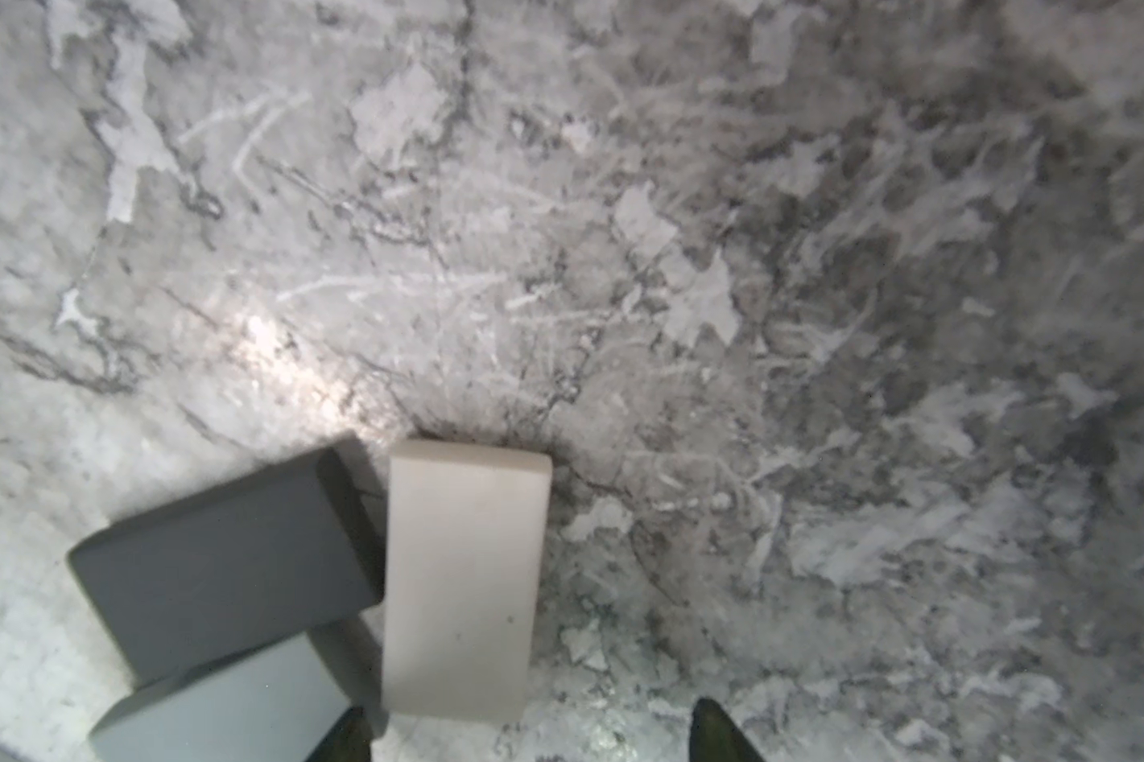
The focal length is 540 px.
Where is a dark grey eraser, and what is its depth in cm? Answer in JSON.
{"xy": [259, 559], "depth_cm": 8.8}
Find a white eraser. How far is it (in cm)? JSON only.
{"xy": [468, 496], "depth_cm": 8.5}
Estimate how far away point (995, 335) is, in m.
0.09
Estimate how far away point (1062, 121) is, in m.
0.08
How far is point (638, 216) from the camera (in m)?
0.08
